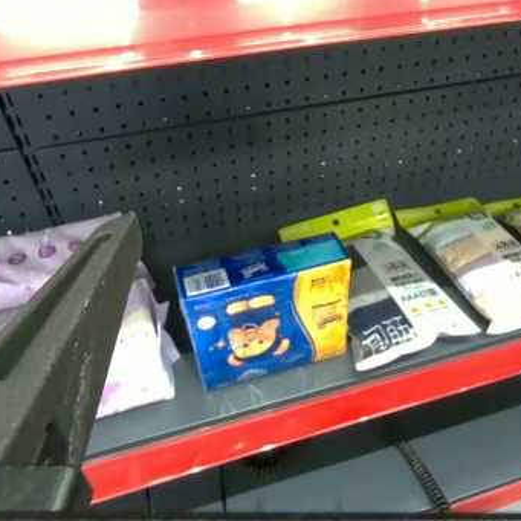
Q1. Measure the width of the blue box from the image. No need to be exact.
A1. 0.15 metres

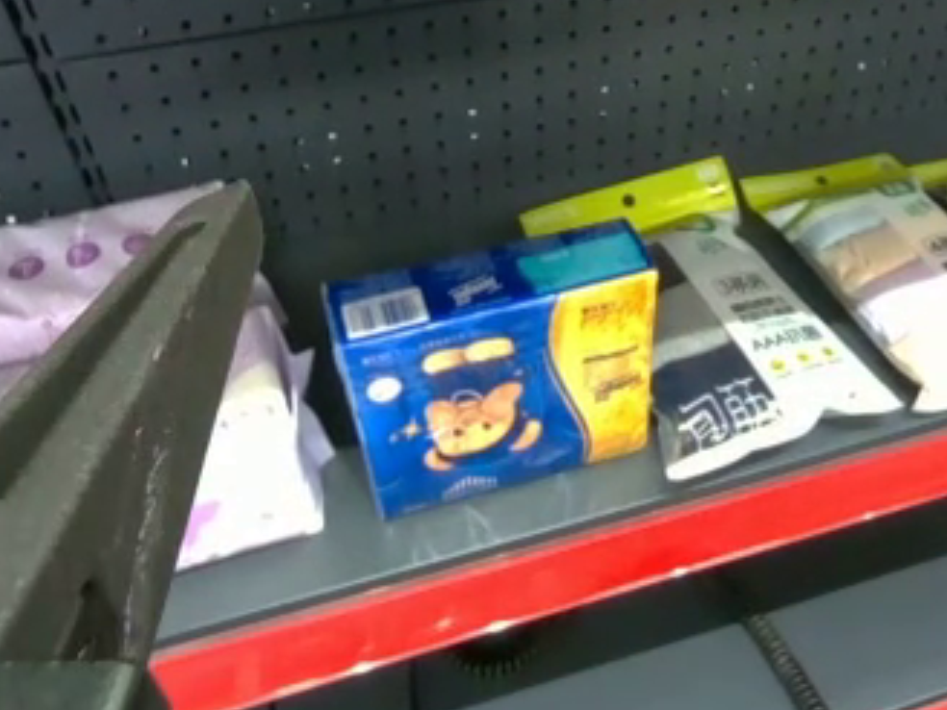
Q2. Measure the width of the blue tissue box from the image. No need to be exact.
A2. 0.16 metres

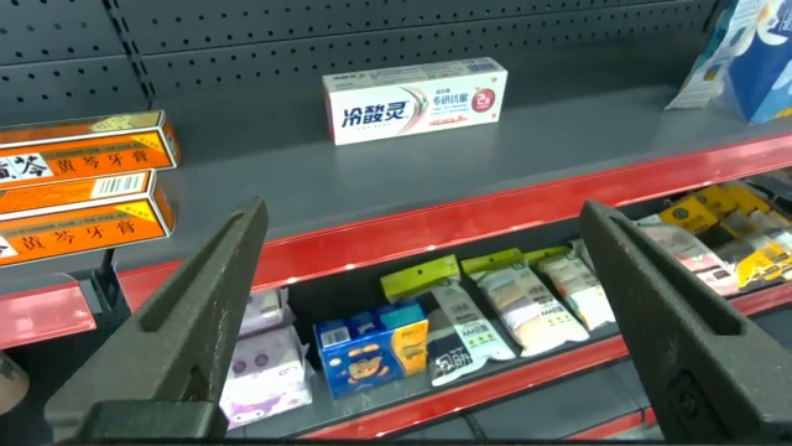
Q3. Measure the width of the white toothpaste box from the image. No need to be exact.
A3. 0.07 metres

